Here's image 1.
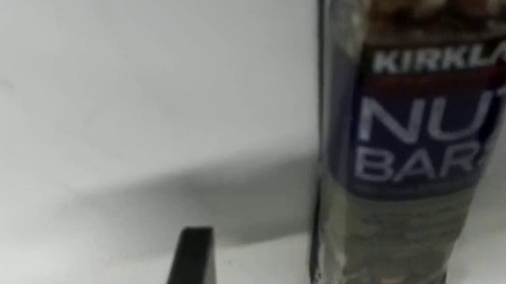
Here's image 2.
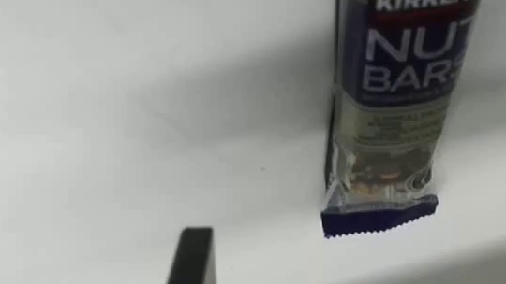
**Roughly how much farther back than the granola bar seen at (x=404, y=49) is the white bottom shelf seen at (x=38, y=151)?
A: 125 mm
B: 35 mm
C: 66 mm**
B

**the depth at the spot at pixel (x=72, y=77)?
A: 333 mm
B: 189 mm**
B

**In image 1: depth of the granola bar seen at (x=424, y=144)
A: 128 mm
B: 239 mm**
A

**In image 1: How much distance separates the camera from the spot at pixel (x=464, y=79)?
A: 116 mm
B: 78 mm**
A

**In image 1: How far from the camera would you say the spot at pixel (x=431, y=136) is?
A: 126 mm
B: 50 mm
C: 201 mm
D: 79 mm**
A

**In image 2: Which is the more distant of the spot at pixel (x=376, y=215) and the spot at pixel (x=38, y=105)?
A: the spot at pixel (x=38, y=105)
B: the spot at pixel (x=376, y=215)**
B

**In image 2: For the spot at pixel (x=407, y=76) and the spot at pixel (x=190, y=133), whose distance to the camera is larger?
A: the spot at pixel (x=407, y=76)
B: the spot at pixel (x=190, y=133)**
B

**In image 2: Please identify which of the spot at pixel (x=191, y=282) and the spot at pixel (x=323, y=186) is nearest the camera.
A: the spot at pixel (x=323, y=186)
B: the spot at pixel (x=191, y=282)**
B

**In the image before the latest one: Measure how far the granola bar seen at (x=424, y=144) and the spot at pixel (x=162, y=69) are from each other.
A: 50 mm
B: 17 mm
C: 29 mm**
A

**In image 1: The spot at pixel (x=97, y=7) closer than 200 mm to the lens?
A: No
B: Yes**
B

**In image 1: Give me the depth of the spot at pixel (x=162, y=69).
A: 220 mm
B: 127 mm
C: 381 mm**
B

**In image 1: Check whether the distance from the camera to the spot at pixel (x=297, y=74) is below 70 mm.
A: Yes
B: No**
B

